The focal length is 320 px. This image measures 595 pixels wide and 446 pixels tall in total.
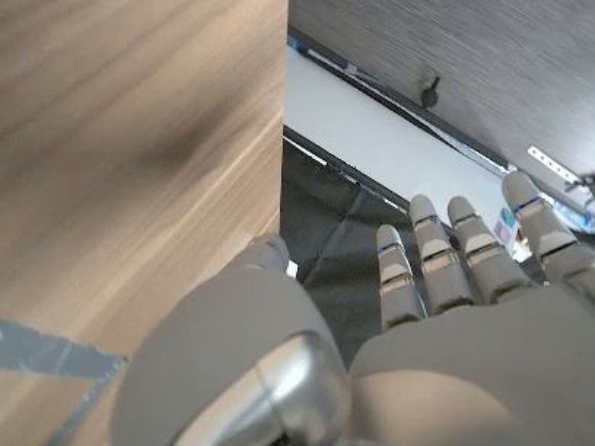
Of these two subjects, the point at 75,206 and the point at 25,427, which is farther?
the point at 25,427

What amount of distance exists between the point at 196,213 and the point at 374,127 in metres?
1.346

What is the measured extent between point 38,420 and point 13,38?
200 mm

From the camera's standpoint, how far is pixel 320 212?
60.5cm

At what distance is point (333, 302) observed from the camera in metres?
0.552

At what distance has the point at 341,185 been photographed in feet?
2.041

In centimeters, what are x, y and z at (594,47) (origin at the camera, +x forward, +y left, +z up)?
(99.1, -106.5, 58.7)

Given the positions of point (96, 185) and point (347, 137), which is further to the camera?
point (347, 137)

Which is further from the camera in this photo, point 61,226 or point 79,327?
point 79,327

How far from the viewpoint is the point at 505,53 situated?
45.32 inches

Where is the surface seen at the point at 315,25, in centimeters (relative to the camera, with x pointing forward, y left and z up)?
(149.2, -9.6, 81.7)

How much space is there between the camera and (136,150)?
17.5 cm

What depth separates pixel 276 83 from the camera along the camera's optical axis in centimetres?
26.3

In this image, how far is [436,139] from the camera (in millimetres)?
1441

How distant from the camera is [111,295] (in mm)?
218

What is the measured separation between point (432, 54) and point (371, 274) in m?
1.132

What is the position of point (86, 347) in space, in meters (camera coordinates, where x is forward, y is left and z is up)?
(0.223, 0.123, -0.070)

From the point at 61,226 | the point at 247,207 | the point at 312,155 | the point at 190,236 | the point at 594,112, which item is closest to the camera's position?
the point at 61,226

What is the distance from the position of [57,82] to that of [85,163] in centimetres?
3.4

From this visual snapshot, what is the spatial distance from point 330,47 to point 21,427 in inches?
62.65

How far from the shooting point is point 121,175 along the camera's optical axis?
174mm

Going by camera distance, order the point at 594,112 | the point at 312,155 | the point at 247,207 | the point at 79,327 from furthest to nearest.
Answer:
the point at 594,112, the point at 312,155, the point at 247,207, the point at 79,327
